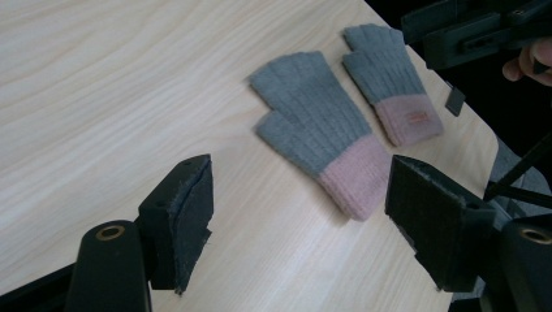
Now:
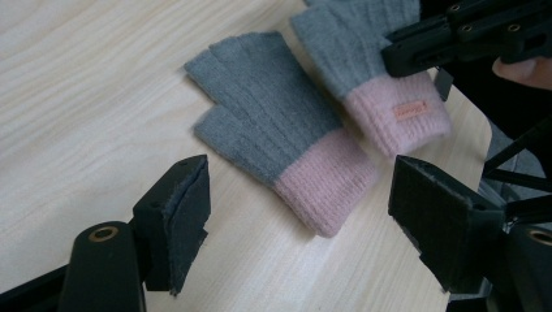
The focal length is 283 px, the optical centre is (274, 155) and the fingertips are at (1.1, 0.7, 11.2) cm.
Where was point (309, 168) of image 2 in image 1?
[346, 165]
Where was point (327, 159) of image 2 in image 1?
[360, 158]
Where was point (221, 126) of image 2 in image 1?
[278, 128]
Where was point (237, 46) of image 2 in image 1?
[289, 63]
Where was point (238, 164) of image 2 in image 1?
[291, 159]
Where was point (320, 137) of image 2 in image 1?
[355, 140]
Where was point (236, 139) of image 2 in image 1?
[289, 139]
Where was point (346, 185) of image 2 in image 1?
[376, 180]
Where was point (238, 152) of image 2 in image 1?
[291, 149]
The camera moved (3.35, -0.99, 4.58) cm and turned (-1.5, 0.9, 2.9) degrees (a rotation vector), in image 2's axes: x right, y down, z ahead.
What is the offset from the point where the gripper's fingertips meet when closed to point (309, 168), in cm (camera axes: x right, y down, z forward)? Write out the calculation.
Same point in image 1: (346, 165)
Lens distortion: small
With the camera's turn undone = (346, 165) rotated by (1.5, -0.9, -2.9) degrees = (341, 154)
Shift in x = 341 - 309 = 32 px
Pixels from centre = 341 - 274 = 67 px
Depth = (focal length * move right - pixels from centre * move ahead) / shift = (283 * 3.35 - 67 * 4.58) / 32 = (948.05 - 306.86) / 32 = 641.19 / 32 = 20.0 cm
Right of the camera = (x - centre x) * depth / focal length = (309 - 274) * 20.0 / 283 = 2.5 cm
Down from the camera = (y - centre y) * depth / focal length = (168 - 155) * 20.0 / 283 = 0.9 cm
From the fingertips = (right, down, depth) - fingertips = (2.5, 0.9, 20.0) - (1.1, 0.7, 11.2) = (1.4, 0.2, 8.8) cm
Between the fingers? no
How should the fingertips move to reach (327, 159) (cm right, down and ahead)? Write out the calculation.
Same point in image 1: (360, 158)
Lens distortion: small
With the camera's turn undone = (360, 158) rotated by (1.5, -0.9, -2.9) degrees = (355, 146)
Shift in x = 355 - 327 = 28 px
Pixels from centre = 355 - 274 = 81 px
Depth = (focal length * move right - pixels from centre * move ahead) / shift = (283 * 3.35 - 81 * 4.58) / 28 = (948.05 - 370.98) / 28 = 577.07 / 28 = 20.6 cm
Right of the camera = (x - centre x) * depth / focal length = (327 - 274) * 20.6 / 283 = 3.9 cm
Down from the camera = (y - centre y) * depth / focal length = (159 - 155) * 20.6 / 283 = 0.3 cm
From the fingertips = (right, down, depth) - fingertips = (3.9, 0.3, 20.6) - (1.1, 0.7, 11.2) = (2.8, -0.4, 9.4) cm
Between the fingers? no
